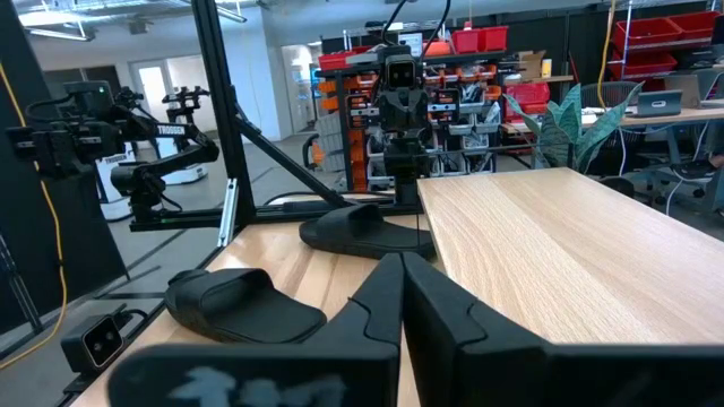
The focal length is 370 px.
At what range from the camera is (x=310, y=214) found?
2.597 feet

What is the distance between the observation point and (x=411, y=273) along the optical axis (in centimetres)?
8.7

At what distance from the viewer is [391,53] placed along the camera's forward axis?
24.39 inches

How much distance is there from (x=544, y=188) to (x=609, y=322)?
0.780 ft

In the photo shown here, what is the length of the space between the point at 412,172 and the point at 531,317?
0.555 m

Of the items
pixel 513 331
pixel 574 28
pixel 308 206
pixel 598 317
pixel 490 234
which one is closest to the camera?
pixel 513 331

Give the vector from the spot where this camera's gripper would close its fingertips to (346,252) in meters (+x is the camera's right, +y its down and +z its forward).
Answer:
(-0.038, 0.063, 0.515)

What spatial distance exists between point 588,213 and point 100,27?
5684 mm

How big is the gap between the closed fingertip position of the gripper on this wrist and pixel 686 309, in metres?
0.178

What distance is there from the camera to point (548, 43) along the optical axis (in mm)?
4340

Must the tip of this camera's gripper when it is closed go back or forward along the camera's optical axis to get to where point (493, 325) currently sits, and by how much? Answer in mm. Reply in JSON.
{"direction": "back", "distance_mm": 47}

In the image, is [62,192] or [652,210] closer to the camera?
[652,210]

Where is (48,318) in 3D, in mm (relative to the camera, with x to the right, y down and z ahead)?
(-1670, 602, 1908)

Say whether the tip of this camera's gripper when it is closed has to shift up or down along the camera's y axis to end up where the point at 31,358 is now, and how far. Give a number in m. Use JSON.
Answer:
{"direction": "down", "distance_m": 0.695}

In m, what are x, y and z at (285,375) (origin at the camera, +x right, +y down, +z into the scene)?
(-0.007, 0.016, 0.034)

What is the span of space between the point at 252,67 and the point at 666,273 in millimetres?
5179

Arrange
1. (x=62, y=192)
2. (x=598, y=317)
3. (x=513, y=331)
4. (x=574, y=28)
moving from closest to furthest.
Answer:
1. (x=513, y=331)
2. (x=598, y=317)
3. (x=62, y=192)
4. (x=574, y=28)

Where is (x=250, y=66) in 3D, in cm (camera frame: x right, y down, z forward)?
(-147.7, -182.7, 476.8)

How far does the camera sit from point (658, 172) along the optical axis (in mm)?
2936

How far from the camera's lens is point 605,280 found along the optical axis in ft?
0.709

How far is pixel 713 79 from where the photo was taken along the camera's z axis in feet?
8.223

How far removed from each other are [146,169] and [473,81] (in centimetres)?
193.2

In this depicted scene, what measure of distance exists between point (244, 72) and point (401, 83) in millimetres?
4747

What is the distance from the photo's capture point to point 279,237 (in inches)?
28.84

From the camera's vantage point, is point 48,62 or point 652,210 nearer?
point 652,210

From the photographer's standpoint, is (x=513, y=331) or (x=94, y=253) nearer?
(x=513, y=331)

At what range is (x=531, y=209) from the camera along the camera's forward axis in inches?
13.34
